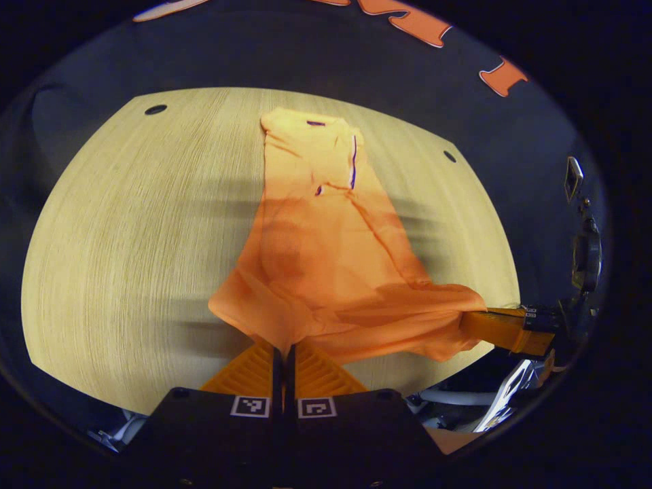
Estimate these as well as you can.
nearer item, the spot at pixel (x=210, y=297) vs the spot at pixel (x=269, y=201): the spot at pixel (x=210, y=297)
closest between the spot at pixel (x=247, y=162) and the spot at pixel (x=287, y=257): the spot at pixel (x=287, y=257)
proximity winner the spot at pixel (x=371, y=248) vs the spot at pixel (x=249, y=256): the spot at pixel (x=249, y=256)
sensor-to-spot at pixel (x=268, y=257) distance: 0.22m
